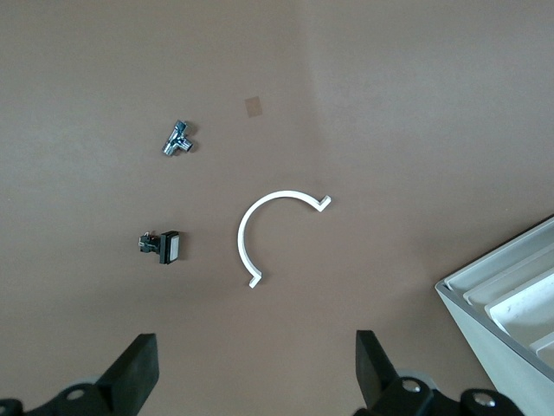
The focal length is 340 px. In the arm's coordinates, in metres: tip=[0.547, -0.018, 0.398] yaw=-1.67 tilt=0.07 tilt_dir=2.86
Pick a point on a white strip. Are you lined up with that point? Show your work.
White strip: at (320, 205)
Going straight down, the gripper lands at: (276, 210)
Gap right in the picture ≈ 0.072 m
Gap up in the picture ≈ 0.008 m
Picture right, in the arm's axes = (cos(yaw), sin(yaw)) = (cos(-1.67), sin(-1.67)) = (-0.099, -0.995)
Picture up, in the arm's axes = (-sin(yaw), cos(yaw)) = (0.995, -0.099)
Move = gap right × picture right + gap up × picture up = 0.072 × (-0.099, -0.995) + 0.008 × (0.995, -0.099) = (0.001, -0.072) m
Goal = tip + move = (0.547, -0.018) + (0.001, -0.072) = (0.548, -0.090) m
Length of the move = √(0.001² + (-0.072)²) = 0.072 m
Lined up (within 0.02 m)? 0.072 ≥ 0.02, so no
